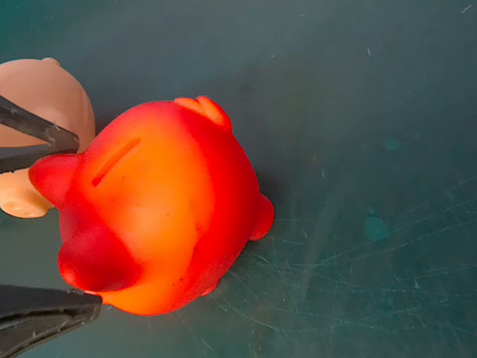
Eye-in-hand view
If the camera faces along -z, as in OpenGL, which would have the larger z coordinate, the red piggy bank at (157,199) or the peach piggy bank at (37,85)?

The red piggy bank

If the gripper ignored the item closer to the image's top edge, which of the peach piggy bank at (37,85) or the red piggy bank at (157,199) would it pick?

The red piggy bank

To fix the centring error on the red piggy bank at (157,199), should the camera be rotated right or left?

Left

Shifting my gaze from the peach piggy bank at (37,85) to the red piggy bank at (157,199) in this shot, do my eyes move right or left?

Right

